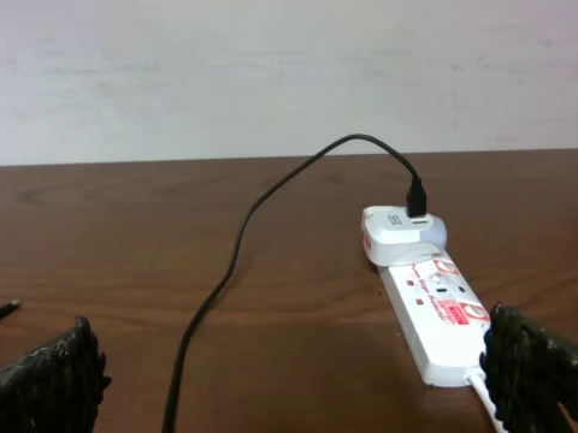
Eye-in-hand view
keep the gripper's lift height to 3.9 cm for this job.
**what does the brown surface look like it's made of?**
it looks like wood or a wood-grain laminate.

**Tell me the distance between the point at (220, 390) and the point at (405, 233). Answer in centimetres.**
19.2

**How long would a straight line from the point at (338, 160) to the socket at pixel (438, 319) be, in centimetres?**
35.3

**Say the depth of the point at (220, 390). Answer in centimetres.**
27.0

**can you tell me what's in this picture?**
a white power strip with an adapter and a black cable plugged into it sits on a brown tabletop in front of a pale wall, with dark gripper fingers at the bottom corners.

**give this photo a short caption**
power strip and cable on a table

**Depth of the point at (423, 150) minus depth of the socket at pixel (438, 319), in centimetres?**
33.7

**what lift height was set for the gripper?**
3.9 cm

